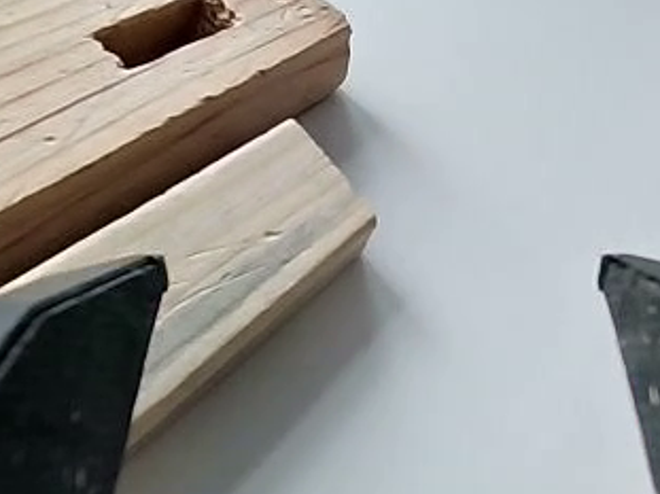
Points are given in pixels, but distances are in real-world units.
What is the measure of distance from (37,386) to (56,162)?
0.071 meters

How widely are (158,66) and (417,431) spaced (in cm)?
10.3

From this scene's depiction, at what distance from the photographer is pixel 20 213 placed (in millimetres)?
126

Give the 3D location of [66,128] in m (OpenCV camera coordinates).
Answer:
(-0.052, -0.024, 0.137)

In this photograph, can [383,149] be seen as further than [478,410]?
Yes

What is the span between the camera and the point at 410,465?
14.0cm

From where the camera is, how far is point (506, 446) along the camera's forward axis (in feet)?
0.483

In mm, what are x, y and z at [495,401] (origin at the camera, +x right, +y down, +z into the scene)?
(40, 38, 153)

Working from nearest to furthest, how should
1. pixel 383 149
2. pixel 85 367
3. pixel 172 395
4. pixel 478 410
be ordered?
pixel 85 367 → pixel 172 395 → pixel 478 410 → pixel 383 149

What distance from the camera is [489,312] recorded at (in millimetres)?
169

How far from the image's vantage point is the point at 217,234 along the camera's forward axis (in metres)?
0.137

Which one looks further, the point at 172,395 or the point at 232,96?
the point at 232,96

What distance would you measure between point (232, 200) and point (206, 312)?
2.8 cm

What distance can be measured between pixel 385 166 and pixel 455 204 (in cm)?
2.4

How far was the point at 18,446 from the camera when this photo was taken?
6.9 centimetres

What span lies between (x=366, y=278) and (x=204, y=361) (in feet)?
0.182

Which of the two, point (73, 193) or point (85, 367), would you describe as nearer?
point (85, 367)

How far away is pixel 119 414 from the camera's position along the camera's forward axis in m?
0.090

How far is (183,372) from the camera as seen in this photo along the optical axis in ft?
0.392

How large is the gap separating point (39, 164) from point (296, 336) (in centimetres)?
6.3

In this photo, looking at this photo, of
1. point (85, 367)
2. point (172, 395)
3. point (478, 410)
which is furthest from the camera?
point (478, 410)

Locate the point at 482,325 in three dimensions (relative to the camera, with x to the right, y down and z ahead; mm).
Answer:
(40, 21, 166)

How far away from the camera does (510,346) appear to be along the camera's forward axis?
0.164 meters
